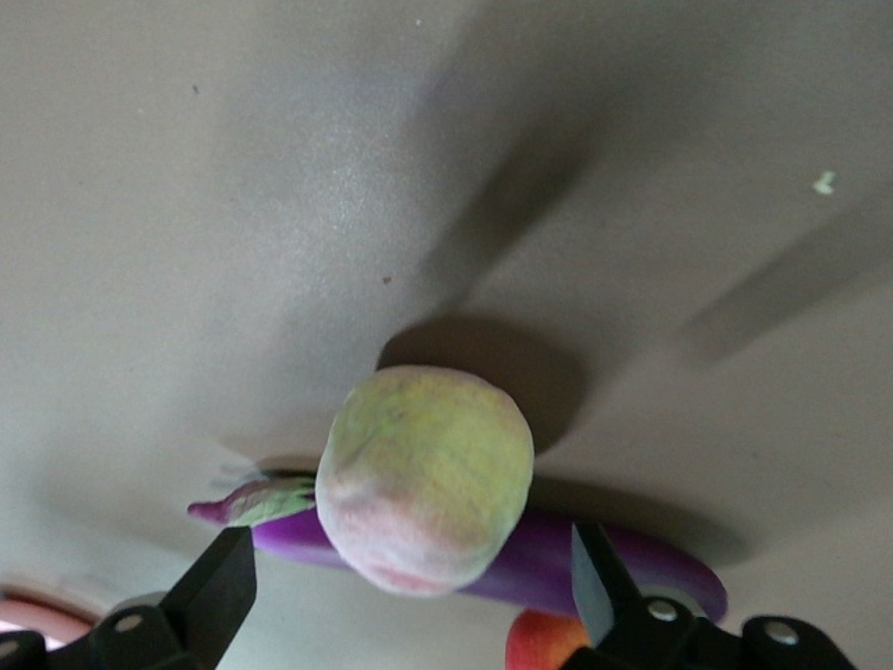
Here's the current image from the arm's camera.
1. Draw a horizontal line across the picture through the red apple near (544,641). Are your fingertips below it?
no
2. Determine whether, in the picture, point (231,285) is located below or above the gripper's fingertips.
above
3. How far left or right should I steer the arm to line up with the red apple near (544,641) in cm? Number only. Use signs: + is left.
-6
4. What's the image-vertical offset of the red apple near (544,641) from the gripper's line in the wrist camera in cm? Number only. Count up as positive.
-9
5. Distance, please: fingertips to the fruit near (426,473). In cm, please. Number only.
2
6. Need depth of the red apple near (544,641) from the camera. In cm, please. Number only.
25
